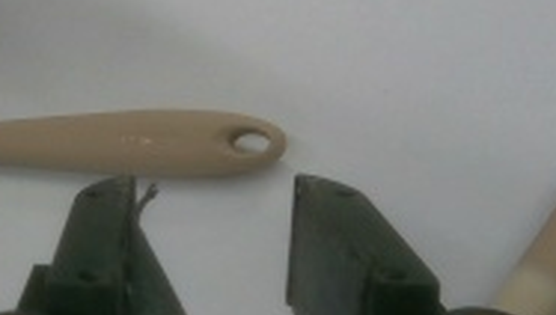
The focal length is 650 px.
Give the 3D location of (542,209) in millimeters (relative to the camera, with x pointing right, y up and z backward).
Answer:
(80, -17, -218)

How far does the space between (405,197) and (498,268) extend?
0.116ft

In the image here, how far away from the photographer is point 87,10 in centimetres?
29.5

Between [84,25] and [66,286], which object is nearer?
[66,286]

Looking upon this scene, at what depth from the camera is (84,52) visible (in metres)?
0.279

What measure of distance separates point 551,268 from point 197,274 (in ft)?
0.335

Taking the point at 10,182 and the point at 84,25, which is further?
the point at 84,25

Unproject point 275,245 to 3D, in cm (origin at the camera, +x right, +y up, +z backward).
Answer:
(-0.2, -2.9, -21.6)

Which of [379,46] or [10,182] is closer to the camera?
[10,182]

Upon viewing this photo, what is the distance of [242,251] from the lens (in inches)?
8.49

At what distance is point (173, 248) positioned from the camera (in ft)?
0.714

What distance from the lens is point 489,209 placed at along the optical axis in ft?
0.719

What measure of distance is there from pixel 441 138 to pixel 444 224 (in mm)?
35

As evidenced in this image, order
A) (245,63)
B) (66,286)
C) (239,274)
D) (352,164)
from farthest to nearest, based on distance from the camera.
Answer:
1. (245,63)
2. (352,164)
3. (239,274)
4. (66,286)

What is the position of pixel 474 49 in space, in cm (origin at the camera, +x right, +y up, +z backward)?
(7.2, 4.1, -26.2)

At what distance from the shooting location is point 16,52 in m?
0.282

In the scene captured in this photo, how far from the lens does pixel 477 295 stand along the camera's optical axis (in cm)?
20.2

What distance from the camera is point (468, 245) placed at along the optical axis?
0.212 m

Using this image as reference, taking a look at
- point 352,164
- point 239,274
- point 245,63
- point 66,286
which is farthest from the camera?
point 245,63

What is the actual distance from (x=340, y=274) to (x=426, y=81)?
180mm

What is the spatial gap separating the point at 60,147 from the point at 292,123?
0.087 metres

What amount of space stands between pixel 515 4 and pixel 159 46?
142 millimetres

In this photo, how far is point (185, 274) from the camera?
21.1cm
